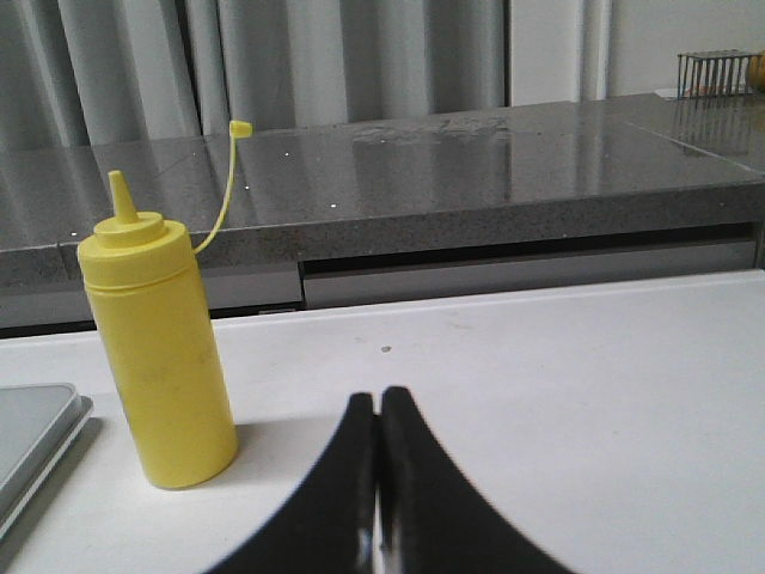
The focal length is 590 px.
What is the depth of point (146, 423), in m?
0.37
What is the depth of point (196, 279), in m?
0.36
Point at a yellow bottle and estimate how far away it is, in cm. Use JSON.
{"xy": [145, 289], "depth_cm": 33.1}
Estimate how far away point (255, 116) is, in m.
1.14
